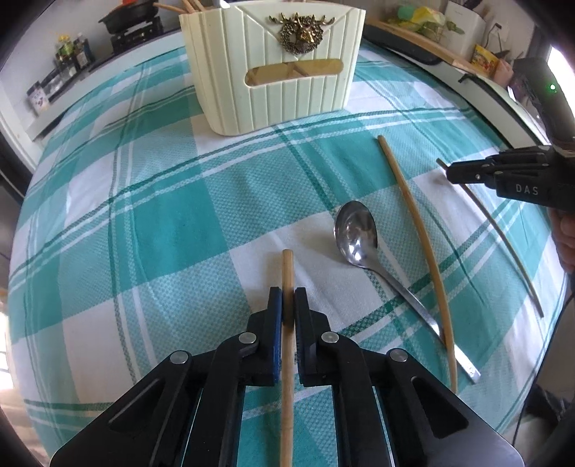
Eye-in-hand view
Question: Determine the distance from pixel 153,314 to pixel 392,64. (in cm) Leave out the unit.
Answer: 55.1

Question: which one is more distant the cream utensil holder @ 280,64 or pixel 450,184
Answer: pixel 450,184

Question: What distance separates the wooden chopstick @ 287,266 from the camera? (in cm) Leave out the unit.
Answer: 13.1

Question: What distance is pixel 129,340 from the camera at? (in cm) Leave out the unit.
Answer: 10.9

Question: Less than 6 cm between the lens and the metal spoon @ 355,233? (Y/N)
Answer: N

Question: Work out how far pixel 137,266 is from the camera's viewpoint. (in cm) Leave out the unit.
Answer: 13.2

